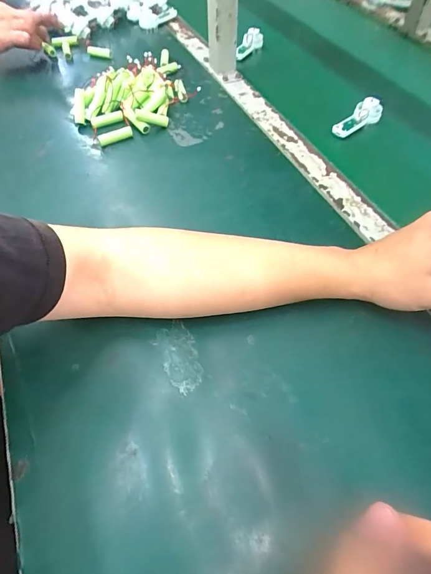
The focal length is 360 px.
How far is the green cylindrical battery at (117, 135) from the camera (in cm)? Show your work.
Endpoints: (98, 142), (132, 130)
Physical span ≈ 5.3 cm
Span in pixels = √((132 - 98)² + (142 - 130)²) = 36 px
Distance = focal length · physical span / span in pixels = 360 · 5.3 / 36 = 53.0 cm
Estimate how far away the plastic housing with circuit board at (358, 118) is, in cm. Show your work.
Endpoints: (333, 135), (380, 101)
Physical span ≈ 8.9 cm
Span in pixels = √((380 - 333)² + (135 - 101)²) = 58 px
Distance = focal length · physical span / span in pixels = 360 · 8.9 / 58 = 55.2 cm
